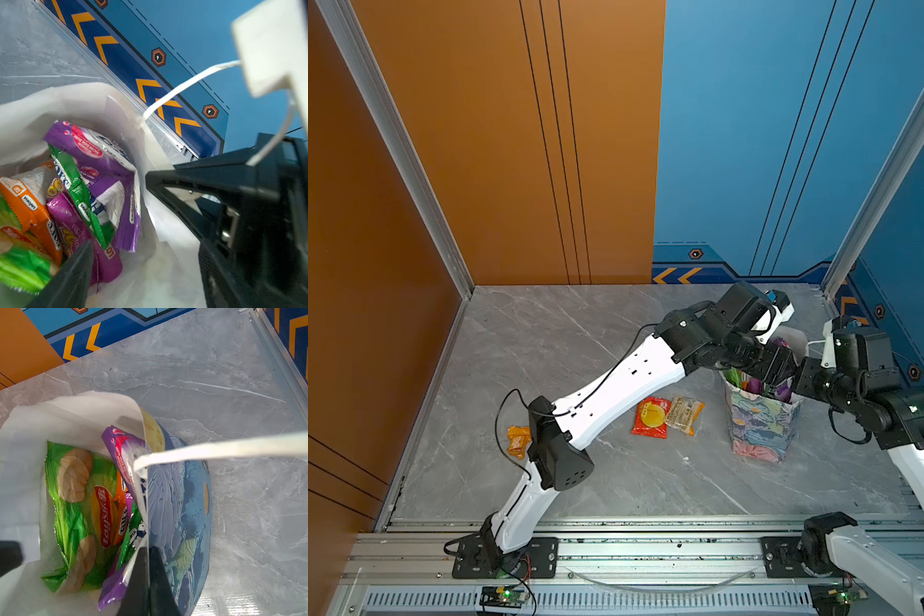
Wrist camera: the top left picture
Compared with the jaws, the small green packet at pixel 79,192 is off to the left.
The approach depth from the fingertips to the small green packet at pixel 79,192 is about 10.0 centimeters.
